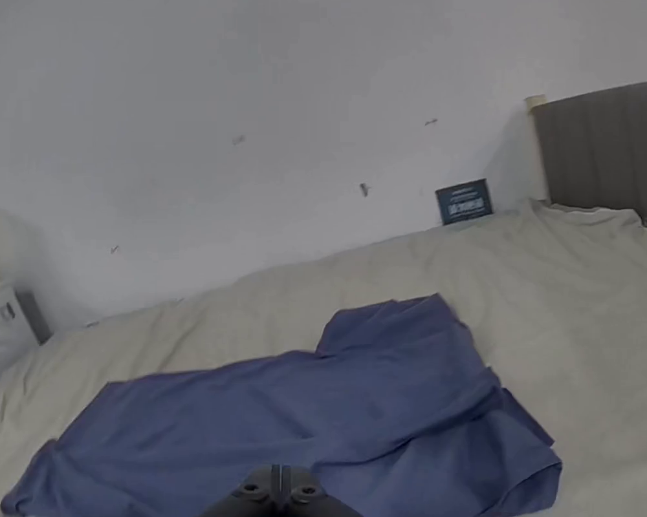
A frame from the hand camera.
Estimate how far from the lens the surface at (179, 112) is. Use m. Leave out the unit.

1.161

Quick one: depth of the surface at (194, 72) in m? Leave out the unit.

1.121

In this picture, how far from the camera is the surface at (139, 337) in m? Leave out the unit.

0.898

